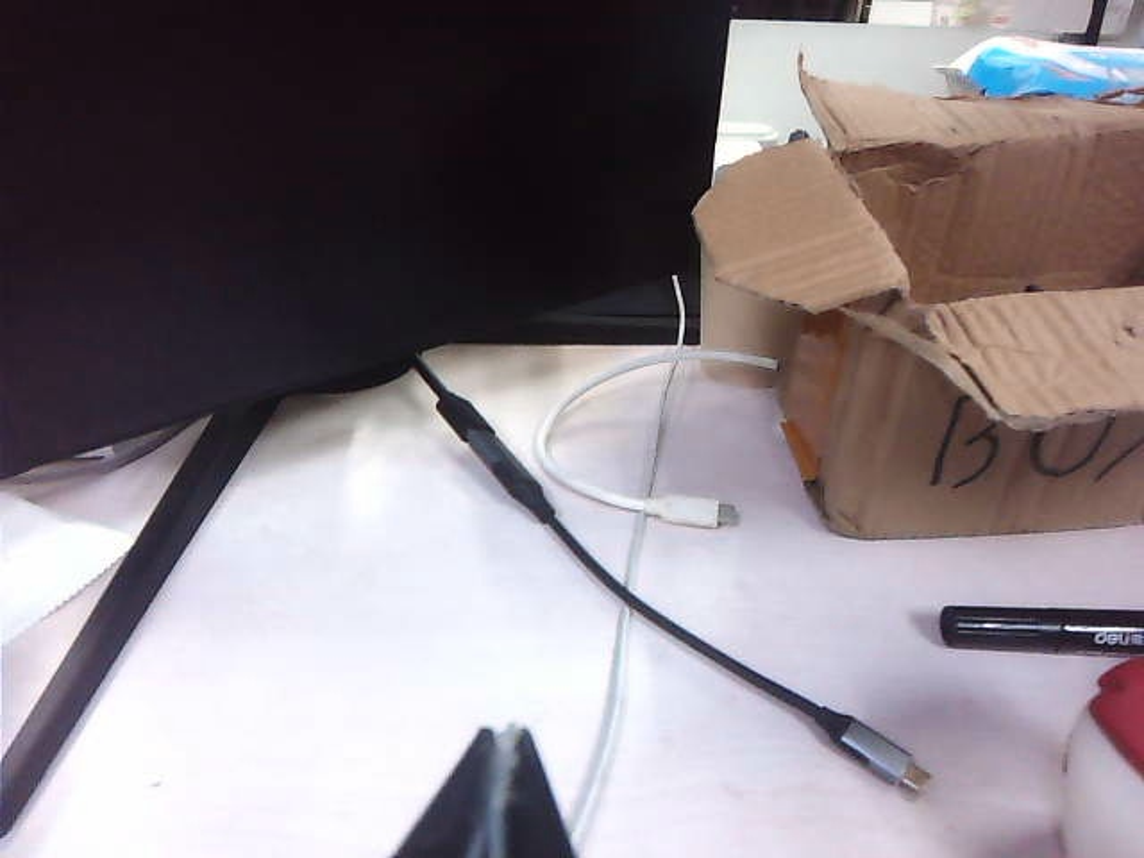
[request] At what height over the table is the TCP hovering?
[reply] 145 millimeters
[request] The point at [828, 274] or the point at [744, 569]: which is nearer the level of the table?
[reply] the point at [744, 569]
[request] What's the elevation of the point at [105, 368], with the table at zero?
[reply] 78 millimeters
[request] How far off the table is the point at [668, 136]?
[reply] 134 millimeters
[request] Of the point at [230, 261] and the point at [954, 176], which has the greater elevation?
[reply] the point at [954, 176]
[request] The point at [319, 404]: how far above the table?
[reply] 0 millimeters
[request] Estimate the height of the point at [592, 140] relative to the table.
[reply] 137 millimeters
